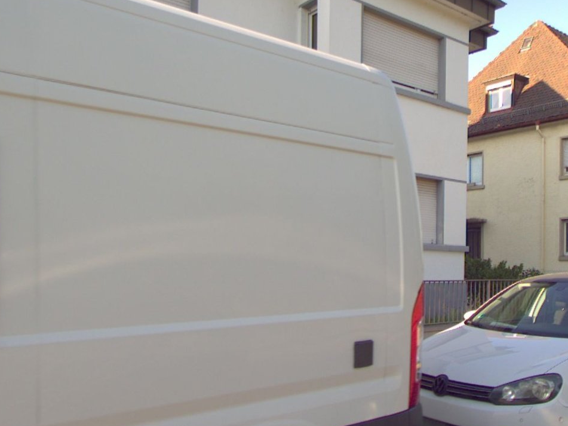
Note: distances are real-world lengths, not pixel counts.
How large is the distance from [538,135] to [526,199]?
2444mm

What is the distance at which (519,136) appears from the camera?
23610mm

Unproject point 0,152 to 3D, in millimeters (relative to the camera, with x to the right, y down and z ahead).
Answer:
(-787, -159, 1782)

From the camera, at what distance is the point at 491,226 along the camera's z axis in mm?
24443

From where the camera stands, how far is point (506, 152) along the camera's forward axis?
24.0 metres

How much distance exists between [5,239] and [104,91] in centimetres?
57

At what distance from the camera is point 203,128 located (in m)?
2.22

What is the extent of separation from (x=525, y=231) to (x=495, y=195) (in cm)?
210

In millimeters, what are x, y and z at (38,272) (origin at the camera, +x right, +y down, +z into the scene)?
(-715, 175, 1830)

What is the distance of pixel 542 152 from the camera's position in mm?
22652

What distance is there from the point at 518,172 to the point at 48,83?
2396 cm

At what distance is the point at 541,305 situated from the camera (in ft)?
19.9

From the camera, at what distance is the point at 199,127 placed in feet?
7.29

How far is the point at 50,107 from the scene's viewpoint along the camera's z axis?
6.32 ft

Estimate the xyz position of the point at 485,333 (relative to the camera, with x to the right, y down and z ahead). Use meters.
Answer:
(1.67, 0.96, 4.70)

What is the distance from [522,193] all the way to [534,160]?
52.6 inches

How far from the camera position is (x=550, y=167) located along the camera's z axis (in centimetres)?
2231
